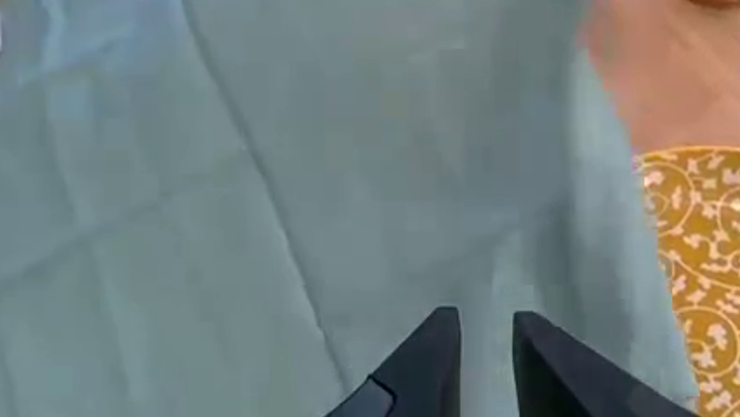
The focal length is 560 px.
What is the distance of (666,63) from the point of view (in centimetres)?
29.0

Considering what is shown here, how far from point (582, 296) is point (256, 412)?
0.183 metres

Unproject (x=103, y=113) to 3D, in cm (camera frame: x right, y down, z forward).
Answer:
(-17.4, -6.2, 39.8)

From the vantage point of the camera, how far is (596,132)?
0.928 ft

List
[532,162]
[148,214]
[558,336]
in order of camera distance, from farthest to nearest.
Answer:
[148,214] > [532,162] > [558,336]

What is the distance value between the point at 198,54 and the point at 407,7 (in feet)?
0.463

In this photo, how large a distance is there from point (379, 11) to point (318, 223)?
13.6 cm

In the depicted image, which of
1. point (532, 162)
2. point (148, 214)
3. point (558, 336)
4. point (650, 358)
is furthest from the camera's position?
point (148, 214)

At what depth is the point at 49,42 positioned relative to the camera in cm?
43.2

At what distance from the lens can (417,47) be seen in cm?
33.7

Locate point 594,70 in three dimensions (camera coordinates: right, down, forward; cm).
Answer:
(12.4, -7.6, 30.1)

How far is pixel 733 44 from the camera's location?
28.2cm

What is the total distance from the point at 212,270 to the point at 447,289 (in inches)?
5.51

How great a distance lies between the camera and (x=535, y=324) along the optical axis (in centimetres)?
9.3

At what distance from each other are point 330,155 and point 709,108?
20.8 cm

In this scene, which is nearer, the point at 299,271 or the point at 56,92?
the point at 299,271

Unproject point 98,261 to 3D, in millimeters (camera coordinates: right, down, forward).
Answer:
(-166, 33, 366)

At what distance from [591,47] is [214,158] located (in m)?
0.232

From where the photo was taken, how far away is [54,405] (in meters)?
0.346

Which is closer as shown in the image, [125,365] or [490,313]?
[490,313]

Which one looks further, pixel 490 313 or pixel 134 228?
pixel 134 228

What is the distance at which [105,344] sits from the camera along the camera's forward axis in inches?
13.68

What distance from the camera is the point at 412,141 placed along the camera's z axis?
1.058ft
